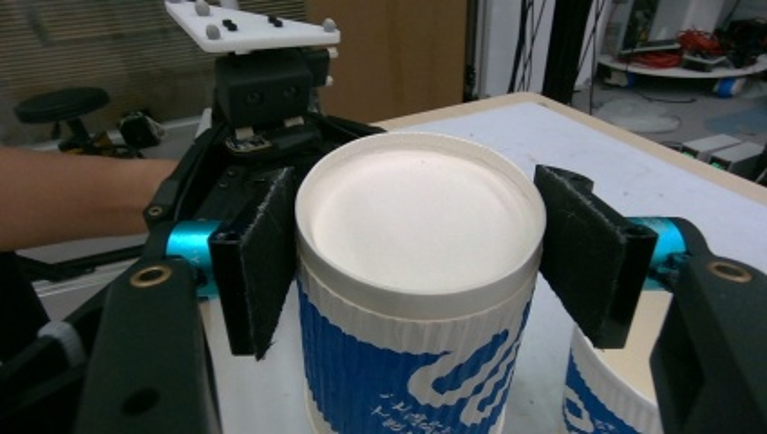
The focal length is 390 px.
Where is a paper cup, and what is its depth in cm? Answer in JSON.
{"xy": [422, 216], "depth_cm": 9.4}
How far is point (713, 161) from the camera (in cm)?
146.0
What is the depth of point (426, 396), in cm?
8.7
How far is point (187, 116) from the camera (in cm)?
217.7
